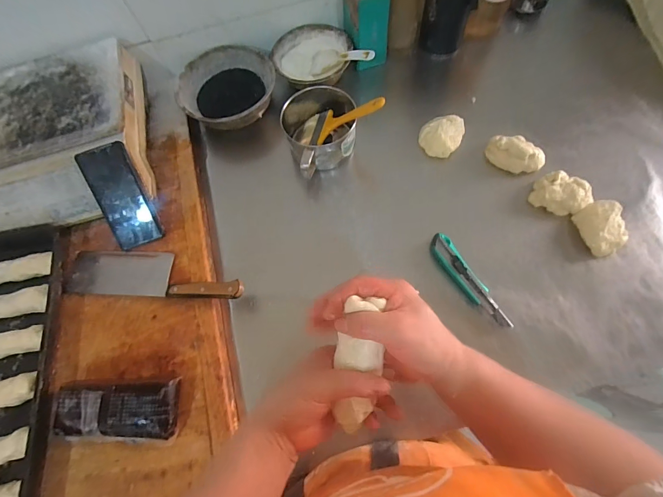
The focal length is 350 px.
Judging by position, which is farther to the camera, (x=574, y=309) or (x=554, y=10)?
(x=554, y=10)

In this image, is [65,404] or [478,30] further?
[478,30]

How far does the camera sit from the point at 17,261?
56.9 cm

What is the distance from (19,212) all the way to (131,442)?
0.426 meters

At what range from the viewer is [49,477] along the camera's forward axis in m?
0.472

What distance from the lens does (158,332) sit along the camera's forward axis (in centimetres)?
53.4

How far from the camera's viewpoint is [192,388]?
1.645 feet

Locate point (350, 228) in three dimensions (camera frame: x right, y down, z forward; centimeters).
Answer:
(3.5, -3.7, 64.3)

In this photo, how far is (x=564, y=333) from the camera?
529mm

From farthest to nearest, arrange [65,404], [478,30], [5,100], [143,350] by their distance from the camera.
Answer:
[478,30], [5,100], [143,350], [65,404]

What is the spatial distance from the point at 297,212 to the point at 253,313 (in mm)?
207

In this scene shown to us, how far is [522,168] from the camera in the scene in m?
0.619

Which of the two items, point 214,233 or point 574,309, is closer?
point 574,309

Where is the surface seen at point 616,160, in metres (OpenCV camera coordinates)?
(0.499, -0.154, 0.613)

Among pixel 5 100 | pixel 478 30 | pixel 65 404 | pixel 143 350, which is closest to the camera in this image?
pixel 65 404

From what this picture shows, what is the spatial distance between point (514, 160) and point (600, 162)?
0.151m

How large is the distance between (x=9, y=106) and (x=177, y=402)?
1.917ft

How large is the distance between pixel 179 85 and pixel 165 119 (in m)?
0.073

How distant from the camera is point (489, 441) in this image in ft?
1.013

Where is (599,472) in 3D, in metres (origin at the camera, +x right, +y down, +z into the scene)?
(0.214, 0.179, 0.279)

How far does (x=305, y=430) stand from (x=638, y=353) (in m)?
0.512

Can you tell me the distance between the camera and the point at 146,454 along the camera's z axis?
470mm

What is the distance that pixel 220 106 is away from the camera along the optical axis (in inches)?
29.34
